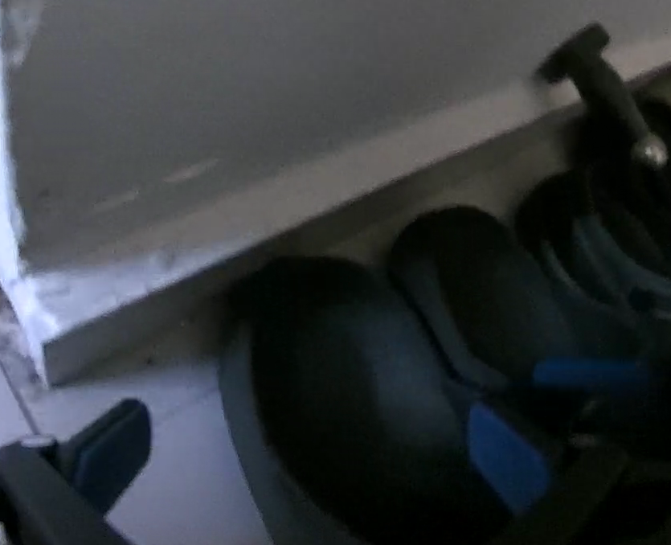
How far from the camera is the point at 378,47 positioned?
0.508 feet

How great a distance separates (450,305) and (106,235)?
153 millimetres

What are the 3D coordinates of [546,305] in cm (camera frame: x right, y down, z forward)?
(11.1, 1.7, 29.1)

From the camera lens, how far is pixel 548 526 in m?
0.07

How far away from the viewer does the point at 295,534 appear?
0.20m

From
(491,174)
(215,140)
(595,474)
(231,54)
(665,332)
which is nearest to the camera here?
(595,474)

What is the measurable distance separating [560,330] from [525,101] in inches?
4.74

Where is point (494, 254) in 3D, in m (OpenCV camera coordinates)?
(0.080, -0.009, 0.284)

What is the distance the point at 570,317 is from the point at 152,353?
21.5 cm

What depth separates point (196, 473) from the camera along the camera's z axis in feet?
0.75

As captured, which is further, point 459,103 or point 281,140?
point 459,103

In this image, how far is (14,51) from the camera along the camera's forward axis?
0.08 m

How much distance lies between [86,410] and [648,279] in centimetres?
29.1

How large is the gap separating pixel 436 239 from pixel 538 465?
17.7cm

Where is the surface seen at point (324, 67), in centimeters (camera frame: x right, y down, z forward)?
(-0.3, -5.4, 14.7)

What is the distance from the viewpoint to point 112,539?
0.07 meters

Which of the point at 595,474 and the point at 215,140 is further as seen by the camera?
the point at 215,140

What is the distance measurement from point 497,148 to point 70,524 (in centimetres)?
28.7

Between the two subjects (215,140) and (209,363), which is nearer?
(215,140)

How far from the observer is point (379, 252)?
30.3 cm

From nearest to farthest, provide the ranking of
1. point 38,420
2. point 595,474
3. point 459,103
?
1. point 595,474
2. point 38,420
3. point 459,103

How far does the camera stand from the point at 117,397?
228 mm

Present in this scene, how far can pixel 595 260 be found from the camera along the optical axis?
305 millimetres
